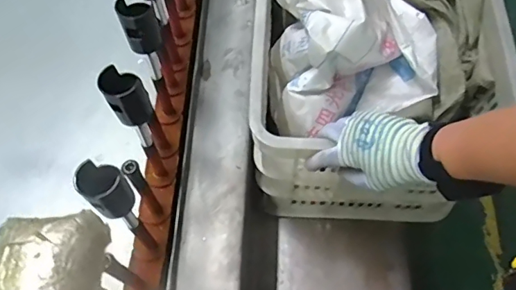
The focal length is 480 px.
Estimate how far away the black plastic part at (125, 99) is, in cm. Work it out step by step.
Endpoints: (108, 65), (146, 123)
Real size ≈ 7.7 cm
Apparent size = √((146 − 108)² + (123 − 65)²) = 69 px
Distance from the camera = focal length × real size / apparent size = 480 × 7.7 / 69 = 53.6 cm
